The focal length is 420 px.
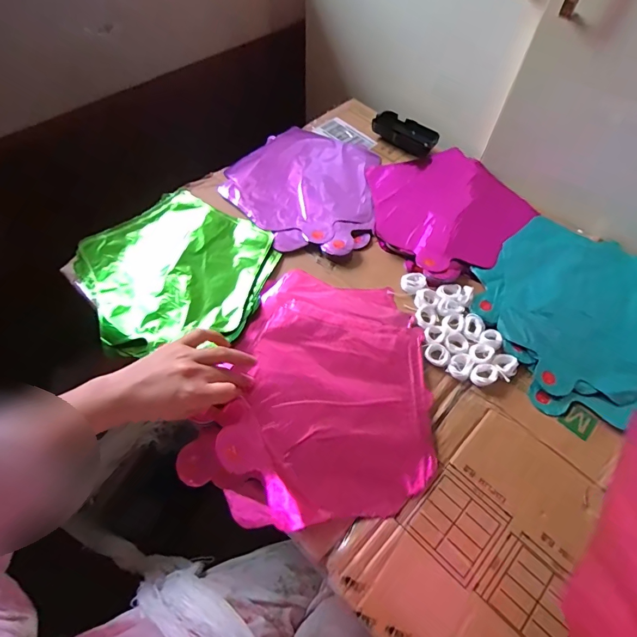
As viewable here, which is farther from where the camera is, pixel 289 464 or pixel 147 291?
pixel 147 291

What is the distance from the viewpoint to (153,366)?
40.2 centimetres

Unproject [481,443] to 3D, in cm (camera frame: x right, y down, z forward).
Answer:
(17.2, 13.3, 44.5)

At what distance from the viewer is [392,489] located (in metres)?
0.420

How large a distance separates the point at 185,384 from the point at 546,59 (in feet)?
1.990

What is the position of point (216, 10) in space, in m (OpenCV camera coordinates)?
(-0.233, -0.707, 0.963)

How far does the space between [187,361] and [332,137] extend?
496 millimetres

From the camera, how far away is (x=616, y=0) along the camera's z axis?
45.4 cm

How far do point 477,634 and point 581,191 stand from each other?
22.91 inches

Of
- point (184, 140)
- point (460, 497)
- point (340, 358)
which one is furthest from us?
point (184, 140)

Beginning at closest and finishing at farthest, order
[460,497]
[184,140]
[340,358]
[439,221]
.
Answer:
[460,497]
[340,358]
[439,221]
[184,140]

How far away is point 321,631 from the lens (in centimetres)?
50.5

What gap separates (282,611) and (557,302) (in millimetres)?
522

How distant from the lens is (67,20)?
711mm

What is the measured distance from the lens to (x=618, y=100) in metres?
0.543

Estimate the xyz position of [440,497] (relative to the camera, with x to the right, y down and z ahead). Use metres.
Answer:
(0.121, 0.179, 0.419)

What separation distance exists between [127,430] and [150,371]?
619 millimetres

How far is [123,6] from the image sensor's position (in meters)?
0.792

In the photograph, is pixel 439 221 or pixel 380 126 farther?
pixel 380 126

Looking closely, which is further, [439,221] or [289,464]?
[439,221]

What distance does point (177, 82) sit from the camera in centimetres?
92.9

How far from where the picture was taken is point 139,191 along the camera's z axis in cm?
103.1

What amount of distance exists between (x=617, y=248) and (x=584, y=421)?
0.288 metres
